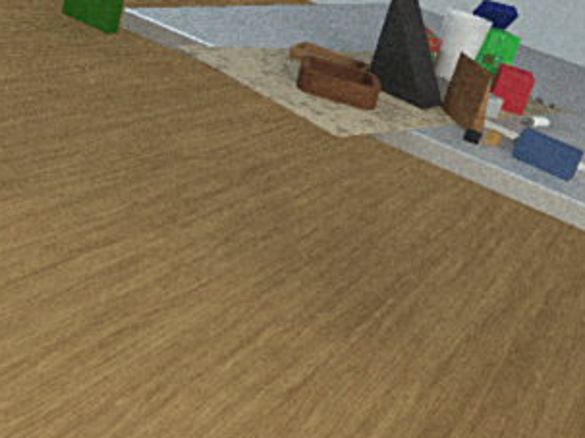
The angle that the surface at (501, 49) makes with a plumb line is 0 deg.
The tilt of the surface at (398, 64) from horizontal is 89 deg.
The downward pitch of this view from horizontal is 24 deg.
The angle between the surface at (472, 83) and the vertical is 0 deg.
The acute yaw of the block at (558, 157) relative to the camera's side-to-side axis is 35 deg.
